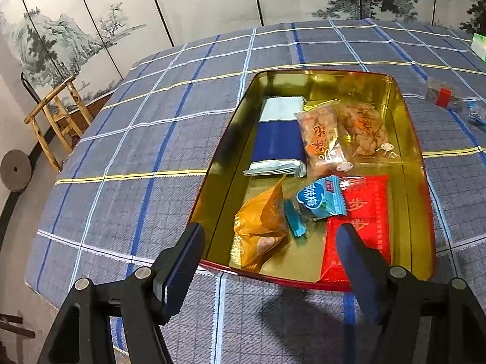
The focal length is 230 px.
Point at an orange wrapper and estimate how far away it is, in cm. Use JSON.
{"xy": [262, 222], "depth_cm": 16.1}
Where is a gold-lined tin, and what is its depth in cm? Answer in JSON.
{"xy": [407, 124], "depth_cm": 19.4}
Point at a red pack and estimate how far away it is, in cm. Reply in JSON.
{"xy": [365, 212], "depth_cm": 17.8}
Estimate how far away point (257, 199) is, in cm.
17.4
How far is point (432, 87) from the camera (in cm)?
25.4
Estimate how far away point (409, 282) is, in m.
0.06
